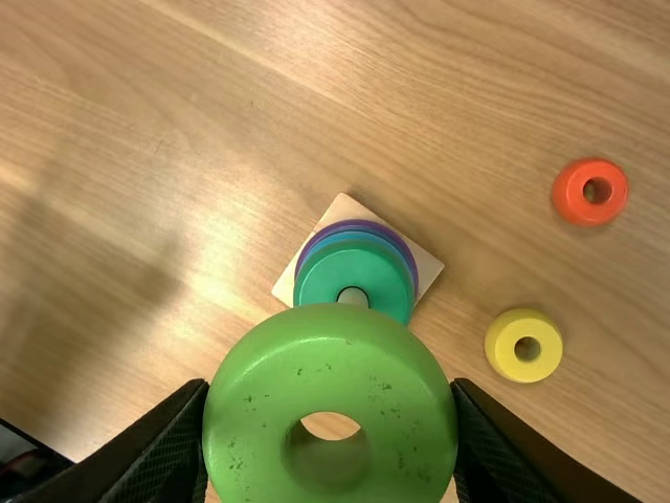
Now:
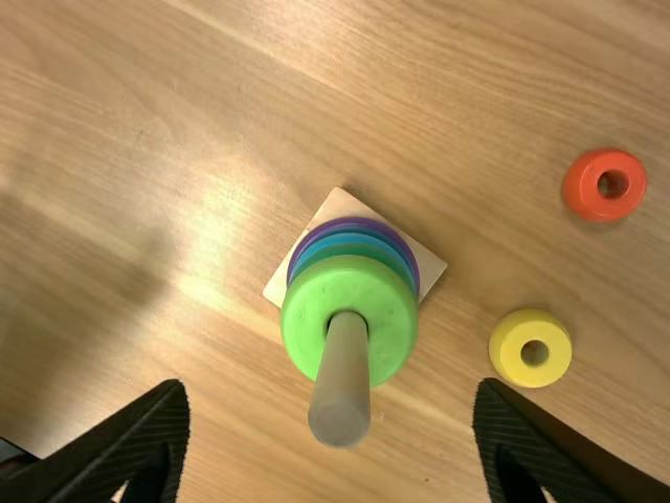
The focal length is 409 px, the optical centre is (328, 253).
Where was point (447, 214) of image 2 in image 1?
[444, 219]
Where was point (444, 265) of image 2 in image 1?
[441, 266]
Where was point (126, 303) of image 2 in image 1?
[142, 302]
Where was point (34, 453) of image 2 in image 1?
[50, 446]
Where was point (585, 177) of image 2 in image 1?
[572, 185]
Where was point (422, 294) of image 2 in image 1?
[420, 293]
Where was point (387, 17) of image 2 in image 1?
[388, 39]
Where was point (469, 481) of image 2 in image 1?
hidden
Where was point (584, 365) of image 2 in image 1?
[575, 362]
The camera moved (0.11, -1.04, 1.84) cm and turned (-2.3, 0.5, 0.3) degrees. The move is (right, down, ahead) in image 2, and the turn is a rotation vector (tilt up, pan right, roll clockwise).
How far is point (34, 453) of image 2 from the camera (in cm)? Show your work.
In image 1: (50, 446)
Lens distortion: small
With the camera's turn undone = (50, 446) rotated by (2.3, -0.5, -0.3) degrees = (51, 429)
Disparity in y = 429 - 453 = -24 px
Pixels from centre = 429 - 253 = 176 px
Depth = (focal length · move down - pixels from centre · move ahead) / disparity = (409 · (-1.04) - 176 · 1.84) / (-24) = (-425.36 - 323.84) / (-24) = -749.2 / (-24) = 31.2 cm
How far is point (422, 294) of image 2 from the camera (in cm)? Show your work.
In image 1: (420, 293)
Lens distortion: small
With the camera's turn undone = (420, 293) rotated by (2.3, -0.5, -0.3) degrees = (416, 276)
Disparity in y = 276 - 294 = -18 px
Pixels from centre = 276 - 253 = 23 px
Depth = (focal length · move down - pixels from centre · move ahead) / disparity = (409 · (-1.04) - 23 · 1.84) / (-18) = (-425.36 - 42.32) / (-18) = -467.68 / (-18) = 26.0 cm
